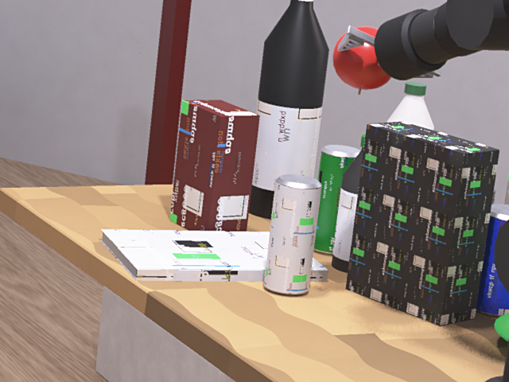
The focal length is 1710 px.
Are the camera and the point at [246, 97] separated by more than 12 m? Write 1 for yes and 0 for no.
0
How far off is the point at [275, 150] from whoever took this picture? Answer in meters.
2.29 m
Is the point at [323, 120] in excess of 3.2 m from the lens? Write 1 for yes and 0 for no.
1
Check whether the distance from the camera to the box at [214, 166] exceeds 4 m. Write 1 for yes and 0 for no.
0
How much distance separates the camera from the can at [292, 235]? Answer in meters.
1.95 m
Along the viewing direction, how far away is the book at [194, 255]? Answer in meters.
2.04 m
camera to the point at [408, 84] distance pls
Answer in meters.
2.37 m
